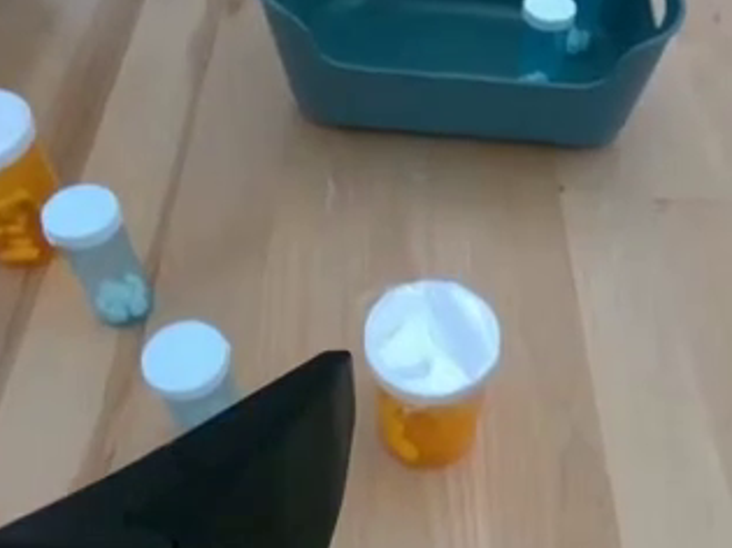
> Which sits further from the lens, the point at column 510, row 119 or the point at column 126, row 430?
point at column 510, row 119
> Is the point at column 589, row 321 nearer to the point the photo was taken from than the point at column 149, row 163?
yes
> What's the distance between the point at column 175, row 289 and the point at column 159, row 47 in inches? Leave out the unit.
6.8
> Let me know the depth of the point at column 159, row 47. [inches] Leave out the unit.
17.5
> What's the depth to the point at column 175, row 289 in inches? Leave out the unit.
13.5
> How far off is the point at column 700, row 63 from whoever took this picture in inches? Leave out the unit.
16.8
